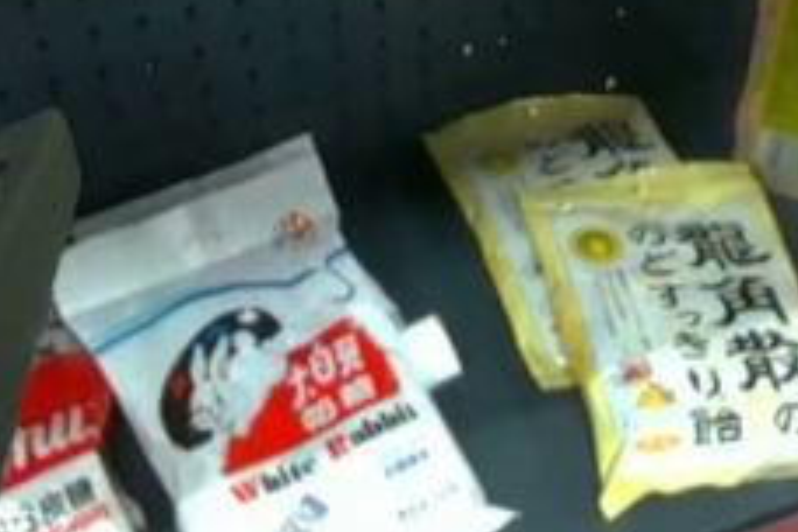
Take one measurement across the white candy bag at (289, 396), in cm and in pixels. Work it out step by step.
Physical size ≈ 12.4 cm
Edges: (157, 468), (403, 335)
Size in the image = √((403 − 157)² + (468 − 335)²) = 280 px
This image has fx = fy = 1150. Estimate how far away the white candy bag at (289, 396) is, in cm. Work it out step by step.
Distance from the camera = focal length × physical size ÷ size in the image = 1150 × 12.4 ÷ 280 = 50.9 cm
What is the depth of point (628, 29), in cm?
69.4
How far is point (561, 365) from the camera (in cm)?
56.2
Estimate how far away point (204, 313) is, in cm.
53.4
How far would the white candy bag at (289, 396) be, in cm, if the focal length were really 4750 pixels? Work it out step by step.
Distance from the camera = focal length × physical size ÷ size in the image = 4750 × 12.4 ÷ 280 = 210.4 cm
